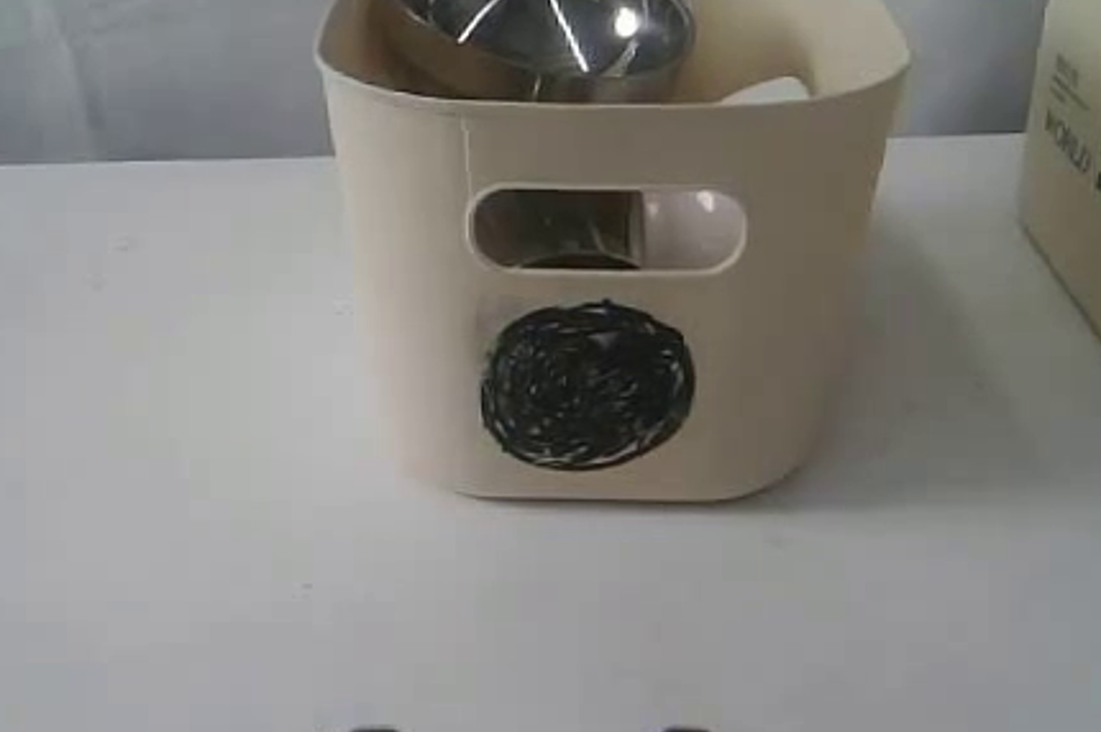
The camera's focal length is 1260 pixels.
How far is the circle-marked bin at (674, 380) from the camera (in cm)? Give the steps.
Real span ≈ 15.4 cm
Opposite edges: (349, 213), (869, 213)
Span in the image = 869 - 349 = 520 px
Depth = focal length * real span / span in the image = 1260 * 15.4 / 520 = 37.3 cm
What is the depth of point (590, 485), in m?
0.42
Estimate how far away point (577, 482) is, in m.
0.41
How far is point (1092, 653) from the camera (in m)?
0.37
